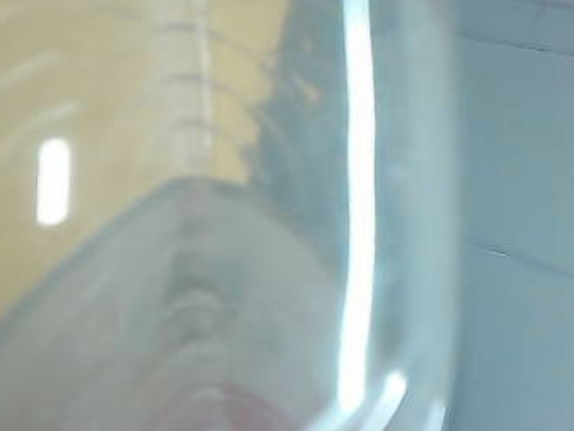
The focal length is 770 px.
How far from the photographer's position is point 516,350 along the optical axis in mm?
1744

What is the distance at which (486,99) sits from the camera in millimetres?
1667

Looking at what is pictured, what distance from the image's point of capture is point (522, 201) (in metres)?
1.69

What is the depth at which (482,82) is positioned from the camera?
1.66m

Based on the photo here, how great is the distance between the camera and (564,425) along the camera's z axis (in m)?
1.75

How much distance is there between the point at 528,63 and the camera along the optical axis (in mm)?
1638

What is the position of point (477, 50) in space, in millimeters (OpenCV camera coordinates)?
(403, -351, 1656)

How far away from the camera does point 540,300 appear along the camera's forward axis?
5.623 ft

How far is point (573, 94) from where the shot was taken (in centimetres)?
163.0

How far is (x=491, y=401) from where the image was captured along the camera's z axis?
5.837 feet
